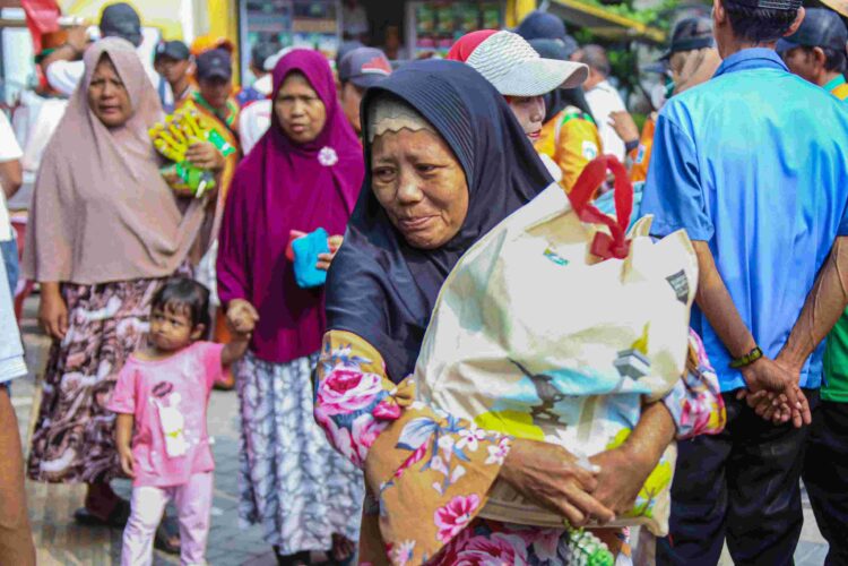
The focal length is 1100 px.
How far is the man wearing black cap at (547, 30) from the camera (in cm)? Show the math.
Edge pixels: (516, 26), (578, 47)
Physical size ≈ 38.8 cm
Apparent size = √((578 − 516)² + (47 − 26)²) = 65 px
Distance = focal length × physical size ÷ apparent size = 1100 × 38.8 ÷ 65 = 656.6 cm
